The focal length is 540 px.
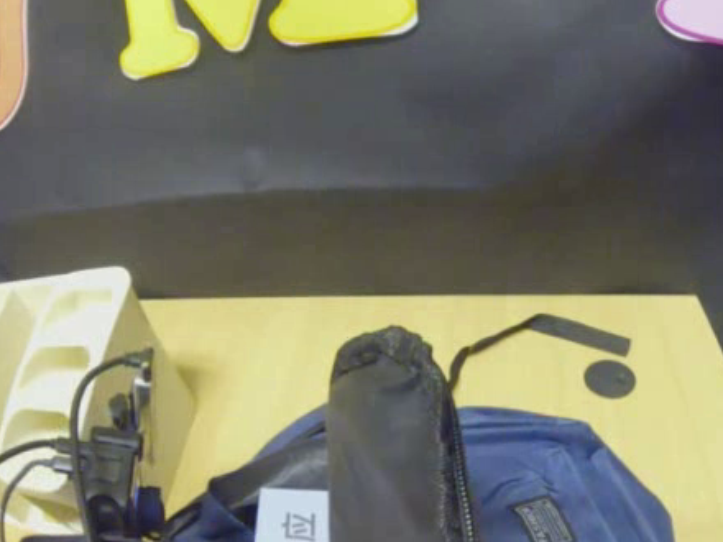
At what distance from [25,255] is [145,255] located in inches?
11.18

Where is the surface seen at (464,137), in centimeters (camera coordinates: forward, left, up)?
(52.8, -9.7, 15.6)

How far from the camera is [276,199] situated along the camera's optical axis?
0.629m

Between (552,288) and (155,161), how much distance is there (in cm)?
53.1

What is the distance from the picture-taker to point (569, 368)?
53.5 cm

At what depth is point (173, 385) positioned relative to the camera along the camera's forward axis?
563mm

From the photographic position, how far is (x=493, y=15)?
0.449 metres

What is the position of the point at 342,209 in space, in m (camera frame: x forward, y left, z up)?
(0.616, 0.022, 0.081)

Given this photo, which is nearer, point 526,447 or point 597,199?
point 526,447

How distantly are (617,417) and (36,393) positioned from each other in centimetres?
56.6

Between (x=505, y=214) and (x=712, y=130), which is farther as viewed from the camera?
(x=505, y=214)

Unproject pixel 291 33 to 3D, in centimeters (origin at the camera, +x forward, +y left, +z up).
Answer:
(51.7, 8.3, 28.4)

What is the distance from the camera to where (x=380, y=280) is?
0.687m

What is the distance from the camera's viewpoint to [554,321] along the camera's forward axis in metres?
0.602

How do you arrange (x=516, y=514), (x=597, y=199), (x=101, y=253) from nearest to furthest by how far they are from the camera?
(x=516, y=514), (x=597, y=199), (x=101, y=253)

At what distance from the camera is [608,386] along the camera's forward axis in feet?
1.641

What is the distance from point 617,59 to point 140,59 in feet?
1.712

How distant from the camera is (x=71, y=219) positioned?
734 mm

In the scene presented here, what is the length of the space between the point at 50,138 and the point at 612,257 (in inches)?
30.56

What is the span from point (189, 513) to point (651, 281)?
581mm

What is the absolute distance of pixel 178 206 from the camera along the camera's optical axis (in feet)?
2.195

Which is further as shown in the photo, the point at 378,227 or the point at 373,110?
the point at 378,227

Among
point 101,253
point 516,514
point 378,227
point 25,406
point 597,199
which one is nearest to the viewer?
point 516,514
